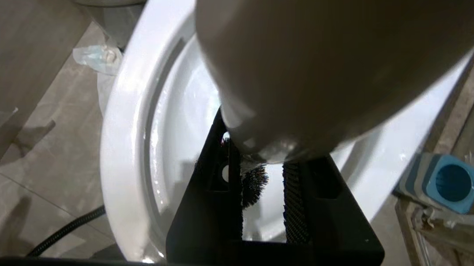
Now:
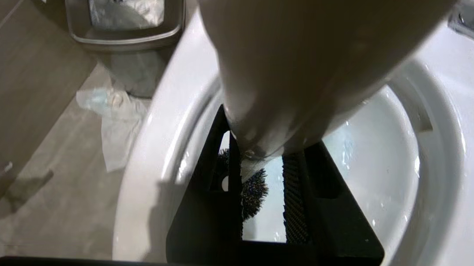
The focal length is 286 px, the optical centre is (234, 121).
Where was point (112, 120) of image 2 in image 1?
[107, 75]
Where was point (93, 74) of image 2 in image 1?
[88, 32]
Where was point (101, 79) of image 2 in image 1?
[95, 36]
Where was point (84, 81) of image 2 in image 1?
[80, 38]
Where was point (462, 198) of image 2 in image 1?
[388, 126]
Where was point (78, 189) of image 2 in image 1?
[79, 137]
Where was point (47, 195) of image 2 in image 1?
[51, 142]
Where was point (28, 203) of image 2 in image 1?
[35, 148]
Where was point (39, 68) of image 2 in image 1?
[37, 23]
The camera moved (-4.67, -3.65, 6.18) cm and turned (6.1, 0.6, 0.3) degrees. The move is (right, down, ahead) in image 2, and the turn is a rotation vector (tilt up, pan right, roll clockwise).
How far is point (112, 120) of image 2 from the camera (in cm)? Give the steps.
Same point in image 1: (107, 75)
Lens distortion: small
Corrected for the turn = (107, 75) rotated by (-6.1, -0.6, -0.3) degrees = (105, 106)
Disparity in y = 106 − 120 = -14 px
Pixels from centre = 106 − 121 = -15 px
Depth = (focal length × move down − pixels from centre × move ahead) / disparity = (286 × (-3.65) − (-15) × 6.18) / (-14) = (-1043.9 − (-92.7)) / (-14) = -951.2 / (-14) = 67.9 cm
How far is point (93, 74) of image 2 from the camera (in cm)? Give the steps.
Same point in image 1: (88, 32)
Lens distortion: small
Corrected for the turn = (88, 32) rotated by (-6.1, -0.6, -0.3) degrees = (88, 65)
Disparity in y = 65 − 74 = -9 px, too small to triangulate
Estimated depth ≈ 70.5 cm
